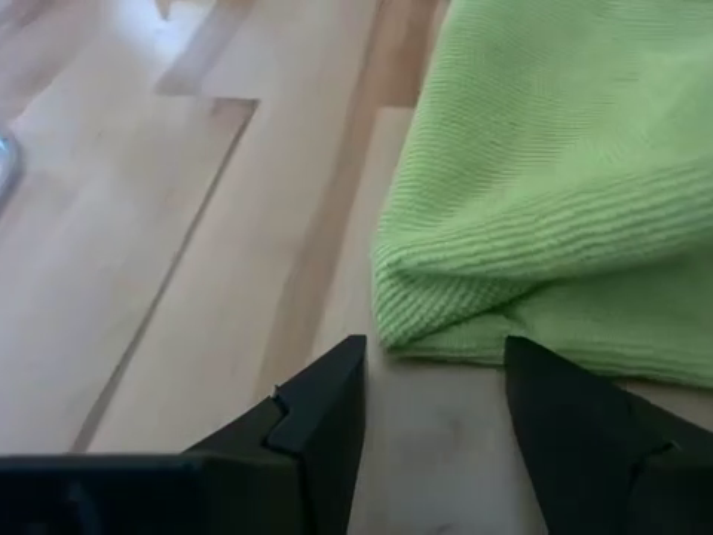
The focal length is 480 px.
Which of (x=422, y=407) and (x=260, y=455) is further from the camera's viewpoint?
(x=422, y=407)

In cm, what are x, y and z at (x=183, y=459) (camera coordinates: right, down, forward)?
(-1.3, 1.4, 3.7)

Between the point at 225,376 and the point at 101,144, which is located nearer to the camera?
the point at 225,376

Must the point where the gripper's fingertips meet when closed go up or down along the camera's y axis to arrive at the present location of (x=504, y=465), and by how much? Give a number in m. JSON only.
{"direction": "down", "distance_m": 0.020}

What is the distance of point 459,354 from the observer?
0.11 m

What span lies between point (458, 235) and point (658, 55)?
0.09m

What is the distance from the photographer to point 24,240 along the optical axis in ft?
0.48

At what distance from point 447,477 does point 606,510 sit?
0.125 ft

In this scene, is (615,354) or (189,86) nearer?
(615,354)

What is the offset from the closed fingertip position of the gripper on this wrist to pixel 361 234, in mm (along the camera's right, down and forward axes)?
(-17, -29, 27)

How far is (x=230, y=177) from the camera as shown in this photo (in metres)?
0.15

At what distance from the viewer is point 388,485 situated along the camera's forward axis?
0.316 feet

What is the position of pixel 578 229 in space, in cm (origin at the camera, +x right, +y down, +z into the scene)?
(4.1, -0.7, 8.5)

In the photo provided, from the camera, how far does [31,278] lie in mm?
139

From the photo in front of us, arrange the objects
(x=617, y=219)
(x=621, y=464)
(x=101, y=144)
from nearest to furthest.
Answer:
(x=621, y=464) < (x=617, y=219) < (x=101, y=144)

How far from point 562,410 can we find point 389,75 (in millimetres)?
143

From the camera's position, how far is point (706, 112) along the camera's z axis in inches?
3.55

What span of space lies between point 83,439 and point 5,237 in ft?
0.25

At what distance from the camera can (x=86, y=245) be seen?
0.14 metres

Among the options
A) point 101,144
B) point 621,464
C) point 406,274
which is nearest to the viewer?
point 621,464

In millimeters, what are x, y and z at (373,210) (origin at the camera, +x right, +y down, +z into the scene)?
(5, -17, 140)

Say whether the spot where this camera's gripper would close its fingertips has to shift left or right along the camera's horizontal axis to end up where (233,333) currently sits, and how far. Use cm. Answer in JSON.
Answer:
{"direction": "left", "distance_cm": 4.9}

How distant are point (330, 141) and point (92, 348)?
9.1cm

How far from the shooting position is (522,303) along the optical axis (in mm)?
104

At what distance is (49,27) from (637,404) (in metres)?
0.27

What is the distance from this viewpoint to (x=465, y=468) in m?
0.10

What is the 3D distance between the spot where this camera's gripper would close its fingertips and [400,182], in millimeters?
44
